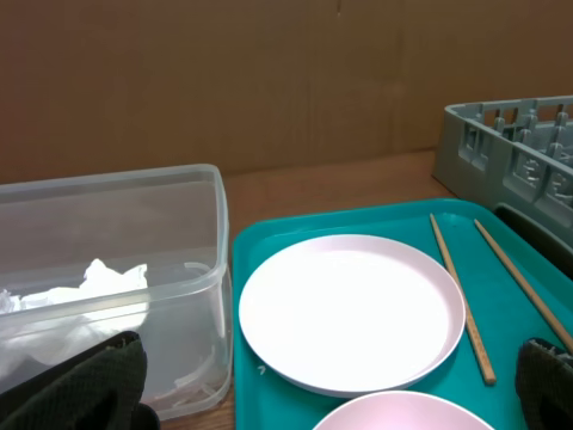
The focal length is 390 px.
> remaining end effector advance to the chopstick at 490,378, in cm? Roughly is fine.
13 cm
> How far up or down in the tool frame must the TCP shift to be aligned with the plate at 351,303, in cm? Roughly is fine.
15 cm down
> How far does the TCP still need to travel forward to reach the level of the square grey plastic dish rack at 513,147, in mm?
345 mm
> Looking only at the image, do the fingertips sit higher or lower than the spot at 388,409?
higher
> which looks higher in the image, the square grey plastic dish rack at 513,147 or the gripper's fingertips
the square grey plastic dish rack at 513,147
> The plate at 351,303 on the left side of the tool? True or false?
false
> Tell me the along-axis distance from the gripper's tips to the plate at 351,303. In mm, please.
204 mm
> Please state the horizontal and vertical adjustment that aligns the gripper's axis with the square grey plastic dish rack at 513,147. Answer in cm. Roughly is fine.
20 cm to the right; 5 cm down
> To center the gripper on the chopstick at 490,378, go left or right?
right
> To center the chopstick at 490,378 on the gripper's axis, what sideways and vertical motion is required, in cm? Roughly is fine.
11 cm to the right; 15 cm down
